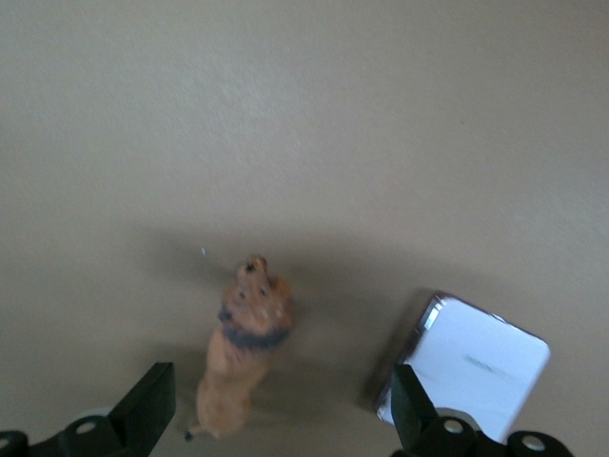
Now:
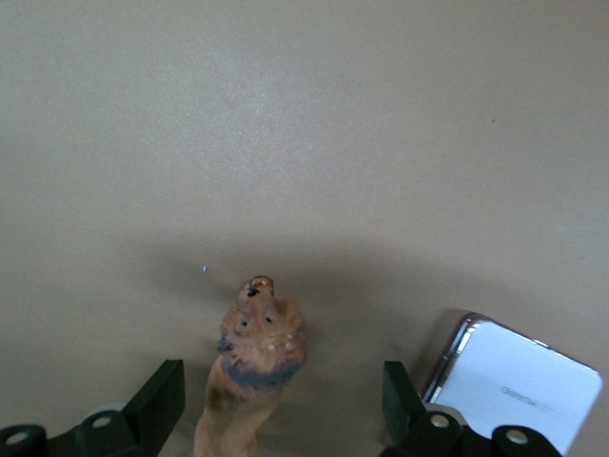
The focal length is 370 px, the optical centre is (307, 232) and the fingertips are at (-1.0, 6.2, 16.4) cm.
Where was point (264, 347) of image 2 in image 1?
[259, 315]
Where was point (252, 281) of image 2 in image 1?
[248, 259]
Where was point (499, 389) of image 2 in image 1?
[462, 358]
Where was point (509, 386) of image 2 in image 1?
[471, 355]
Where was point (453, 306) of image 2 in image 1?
[424, 286]
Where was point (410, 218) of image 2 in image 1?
[387, 208]
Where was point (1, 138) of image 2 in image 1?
[17, 132]
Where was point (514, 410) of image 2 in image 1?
[474, 376]
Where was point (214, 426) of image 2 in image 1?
[215, 383]
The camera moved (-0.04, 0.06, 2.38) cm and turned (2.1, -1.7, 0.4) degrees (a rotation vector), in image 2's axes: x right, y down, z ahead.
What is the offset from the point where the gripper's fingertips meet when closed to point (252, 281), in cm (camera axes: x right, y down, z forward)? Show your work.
In image 1: (248, 259)
Lens distortion: small
Corrected for the turn = (248, 259) rotated by (-2.1, 1.7, -0.4) degrees = (259, 273)
Parallax in y = 273 - 281 = -8 px, too small to triangulate
Estimated depth ≈ 18.7 cm
Right of the camera = (x - centre x) * depth / focal length = (252 - 307) * 18.7 / 370 = -2.8 cm
Down from the camera = (y - centre y) * depth / focal length = (281 - 232) * 18.7 / 370 = 2.5 cm
From the fingertips = (right, down, depth) - fingertips = (-2.8, 2.5, 18.7) - (-1.0, 6.2, 16.4) = (-1.8, -3.7, 2.3) cm
Between the fingers? no
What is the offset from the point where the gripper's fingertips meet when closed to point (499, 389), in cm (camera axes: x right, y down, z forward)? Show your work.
In image 1: (462, 358)
Lens distortion: small
Corrected for the turn = (462, 358) rotated by (-2.1, 1.7, -0.4) degrees = (478, 374)
Parallax in x = 478 - 499 = -21 px
Pixels from centre = 478 - 307 = 171 px
Depth = (focal length * move right - pixels from centre * move ahead) / parallax = (370 * (-0.04) - 171 * 2.38) / (-21) = (-14.8 - 406.98) / (-21) = -421.78 / (-21) = 20.1 cm
Right of the camera = (x - centre x) * depth / focal length = (499 - 307) * 20.1 / 370 = 10.4 cm
Down from the camera = (y - centre y) * depth / focal length = (389 - 232) * 20.1 / 370 = 8.5 cm
From the fingertips = (right, down, depth) - fingertips = (10.4, 8.5, 20.1) - (-1.0, 6.2, 16.4) = (11.4, 2.3, 3.7) cm
Between the fingers? no
